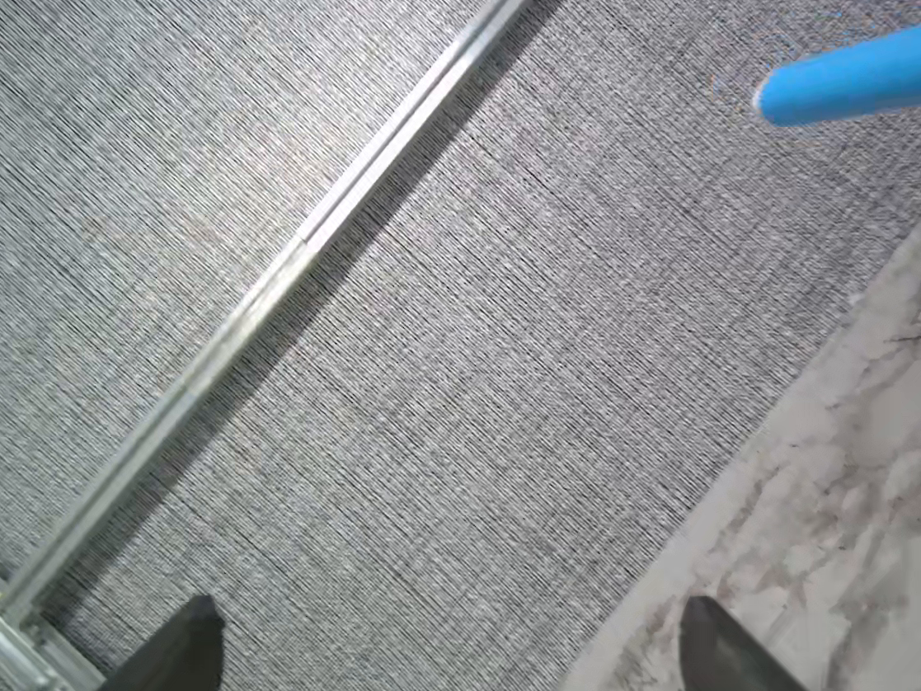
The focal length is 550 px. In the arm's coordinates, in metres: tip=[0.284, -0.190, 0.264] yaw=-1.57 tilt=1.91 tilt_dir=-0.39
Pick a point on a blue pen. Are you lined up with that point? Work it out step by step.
Blue pen: at (876, 70)
Going straight down, the gripper lands: below the image
Gap right in the image: about 0.139 m
Gap up in the image: about 0.023 m
Image right, in the arm's axes = (cos(yaw), sin(yaw)) = (cos(-1.57), sin(-1.57)) = (0.001, -1.000)
Image up, in the arm's axes = (-sin(yaw), cos(yaw)) = (1.000, 0.001)
Move = gap right * image right + gap up * image up = 0.139 * (0.001, -1.000) + 0.023 * (1.000, 0.001) = (0.023, -0.139) m
New position = tip + move = (0.284, -0.190) + (0.023, -0.139) = (0.307, -0.329) m
Distance to move = sqrt(0.023^2 + (-0.139)^2) = 0.141 m
Lined up (within 0.02 m)? 0.141 >= 0.02, so no
